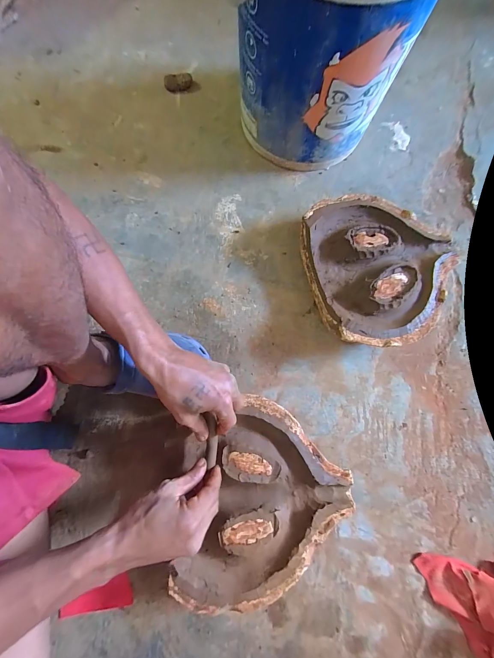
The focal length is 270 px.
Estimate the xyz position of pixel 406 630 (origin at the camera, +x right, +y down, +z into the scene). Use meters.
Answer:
(0.241, 0.454, 0.413)

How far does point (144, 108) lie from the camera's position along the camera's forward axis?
23.04 inches

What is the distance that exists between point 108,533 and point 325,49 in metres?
0.63

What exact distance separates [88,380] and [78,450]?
0.16 m

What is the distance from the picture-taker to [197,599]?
0.36 m

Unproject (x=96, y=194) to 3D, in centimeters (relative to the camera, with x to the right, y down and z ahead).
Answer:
(-30.1, -26.8, 54.8)

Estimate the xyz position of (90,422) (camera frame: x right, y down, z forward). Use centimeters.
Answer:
(-26.6, 15.9, 46.6)

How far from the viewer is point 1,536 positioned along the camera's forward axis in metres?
0.32

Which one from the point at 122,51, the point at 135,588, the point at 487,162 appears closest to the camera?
the point at 135,588

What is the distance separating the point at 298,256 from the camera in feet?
1.73

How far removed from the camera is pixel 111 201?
1.786 feet

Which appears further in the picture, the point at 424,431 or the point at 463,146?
the point at 463,146

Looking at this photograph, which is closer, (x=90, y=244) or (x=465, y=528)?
(x=90, y=244)

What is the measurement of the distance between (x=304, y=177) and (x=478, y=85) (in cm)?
45.1

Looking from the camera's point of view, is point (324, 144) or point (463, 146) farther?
point (463, 146)

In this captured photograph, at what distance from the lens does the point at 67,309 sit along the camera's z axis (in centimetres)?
19.6

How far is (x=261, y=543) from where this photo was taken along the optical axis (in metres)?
0.38

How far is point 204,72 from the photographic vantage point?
1.972 ft

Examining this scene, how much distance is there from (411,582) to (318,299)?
470 millimetres

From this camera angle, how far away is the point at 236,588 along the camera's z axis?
0.37 m

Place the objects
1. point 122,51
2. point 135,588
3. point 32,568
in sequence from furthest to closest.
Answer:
point 122,51
point 135,588
point 32,568

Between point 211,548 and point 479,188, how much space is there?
2.672ft

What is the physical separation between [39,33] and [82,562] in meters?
1.03
